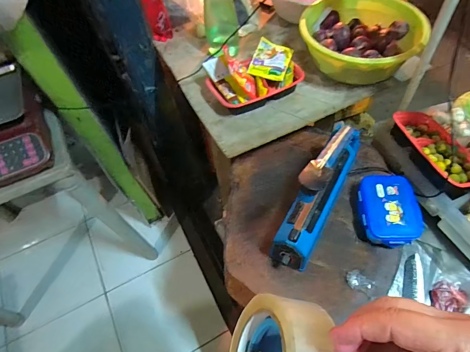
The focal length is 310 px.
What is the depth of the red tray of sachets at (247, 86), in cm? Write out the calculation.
Endpoints: (207, 88), (293, 52)
Actual span ≈ 22.5 cm
Span in the image = sqrt((293 - 207)^2 + (88 - 52)^2) = 93 px
Distance = focal length * actual span / span in the image = 310 * 22.5 / 93 = 75.0 cm
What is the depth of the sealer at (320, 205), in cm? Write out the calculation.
Endpoints: (348, 124), (281, 265)
Actual span ≈ 28.0 cm
Span in the image = sqrt((348 - 281)^2 + (265 - 124)^2) = 156 px
Distance = focal length * actual span / span in the image = 310 * 28.0 / 156 = 55.6 cm
